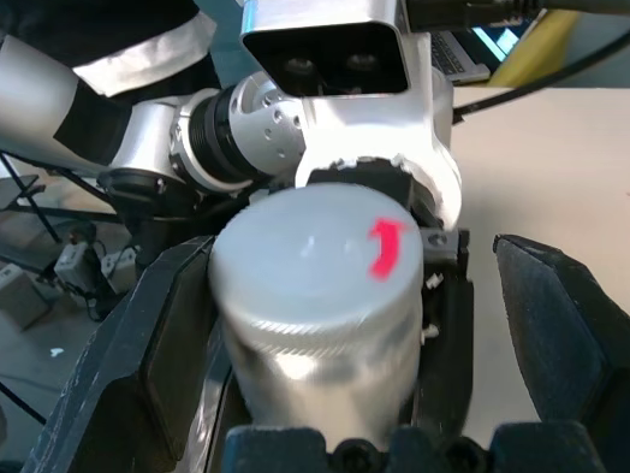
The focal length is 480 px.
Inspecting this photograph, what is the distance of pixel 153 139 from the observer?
31.3 cm

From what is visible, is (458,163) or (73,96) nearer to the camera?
(73,96)

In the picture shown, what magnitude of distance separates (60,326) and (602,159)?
161.5 cm

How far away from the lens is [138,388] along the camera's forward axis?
0.255ft

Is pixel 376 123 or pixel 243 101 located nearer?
pixel 376 123

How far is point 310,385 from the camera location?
4.32 inches

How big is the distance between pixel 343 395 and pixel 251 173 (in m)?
0.211

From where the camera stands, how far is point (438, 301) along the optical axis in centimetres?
15.0

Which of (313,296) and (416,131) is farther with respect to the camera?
(416,131)

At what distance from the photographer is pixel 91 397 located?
73mm

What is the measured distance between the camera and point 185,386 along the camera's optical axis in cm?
9.5

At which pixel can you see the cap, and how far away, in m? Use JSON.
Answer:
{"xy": [302, 261], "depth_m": 0.112}

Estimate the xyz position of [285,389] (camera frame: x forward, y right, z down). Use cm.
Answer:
(11.2, -0.7, 3.6)

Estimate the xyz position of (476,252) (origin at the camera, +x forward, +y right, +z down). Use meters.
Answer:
(0.394, 0.135, 0.013)

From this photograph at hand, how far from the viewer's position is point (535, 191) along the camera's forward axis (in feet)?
1.466

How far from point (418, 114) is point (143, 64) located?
787 mm

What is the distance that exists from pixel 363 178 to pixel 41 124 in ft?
0.735

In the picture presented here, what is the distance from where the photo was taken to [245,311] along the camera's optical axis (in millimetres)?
105
